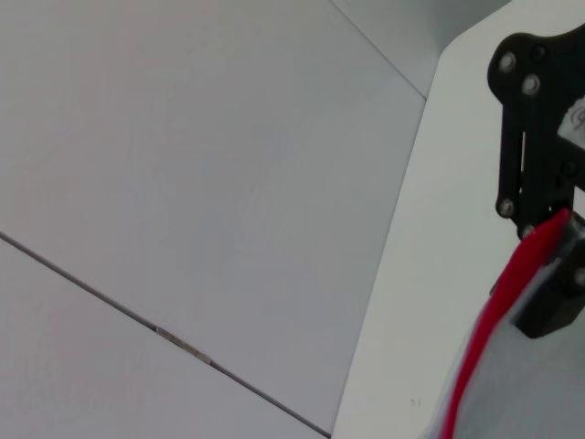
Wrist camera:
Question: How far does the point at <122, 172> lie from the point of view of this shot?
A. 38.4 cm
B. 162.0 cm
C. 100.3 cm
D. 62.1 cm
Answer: A

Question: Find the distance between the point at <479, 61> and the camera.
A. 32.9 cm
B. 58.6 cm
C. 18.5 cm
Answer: B

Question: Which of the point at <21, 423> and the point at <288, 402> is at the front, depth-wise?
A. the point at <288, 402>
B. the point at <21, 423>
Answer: B

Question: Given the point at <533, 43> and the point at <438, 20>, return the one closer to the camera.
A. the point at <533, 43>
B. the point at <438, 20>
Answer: A

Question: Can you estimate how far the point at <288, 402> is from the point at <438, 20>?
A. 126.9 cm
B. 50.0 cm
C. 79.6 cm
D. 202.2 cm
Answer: B

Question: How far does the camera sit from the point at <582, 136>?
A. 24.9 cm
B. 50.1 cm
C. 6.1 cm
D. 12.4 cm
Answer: D

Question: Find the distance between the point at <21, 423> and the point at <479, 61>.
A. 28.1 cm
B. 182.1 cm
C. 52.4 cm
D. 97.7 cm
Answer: C

